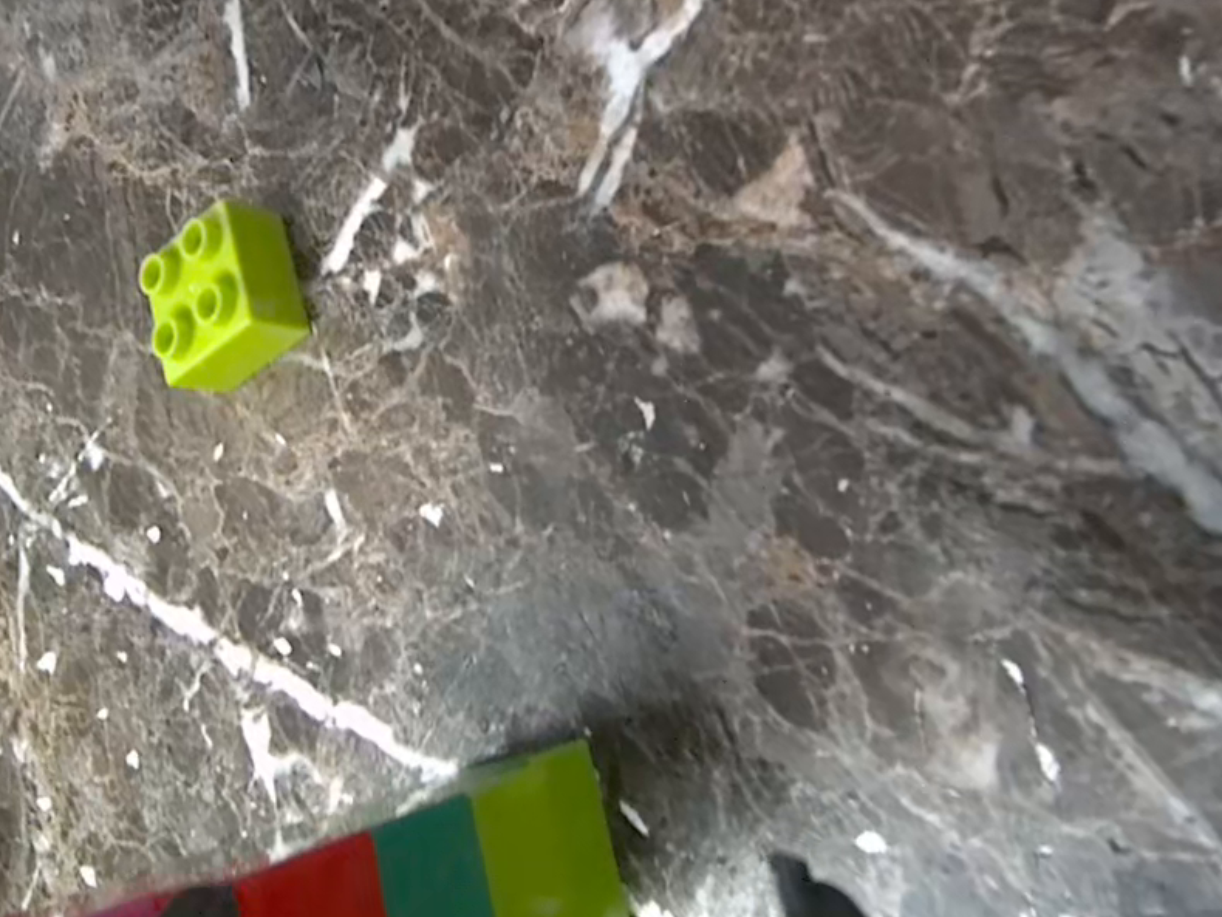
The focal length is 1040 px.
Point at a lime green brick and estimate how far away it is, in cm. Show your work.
Location: (223, 288)
Edge pixels: (199, 216), (243, 380)
Size in pixels = √((243 - 199)² + (380 - 216)²) = 170 px
Real size ≈ 3.8 cm
Distance = focal length × real size / size in pixels = 1040 × 3.8 / 170 = 23.2 cm
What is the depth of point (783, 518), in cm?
17.7
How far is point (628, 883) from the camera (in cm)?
18.6
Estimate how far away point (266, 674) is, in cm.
24.5
